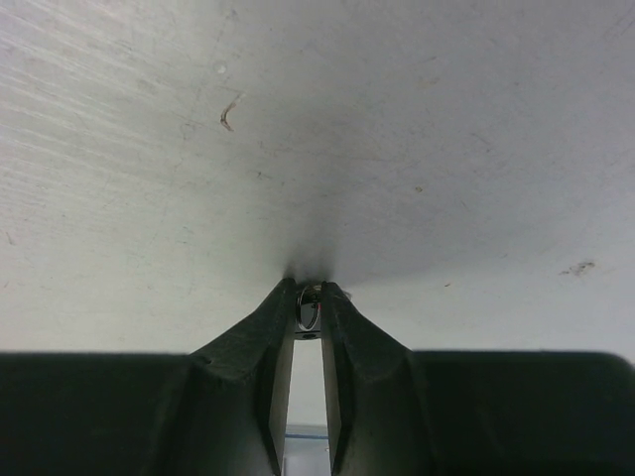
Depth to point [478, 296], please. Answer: Depth: 17.7 cm.
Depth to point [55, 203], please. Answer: Depth: 10.8 cm.
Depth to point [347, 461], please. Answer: Depth: 7.4 cm.
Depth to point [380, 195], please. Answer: Depth: 11.4 cm.
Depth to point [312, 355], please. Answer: Depth: 23.3 cm.
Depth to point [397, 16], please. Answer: Depth: 7.1 cm.
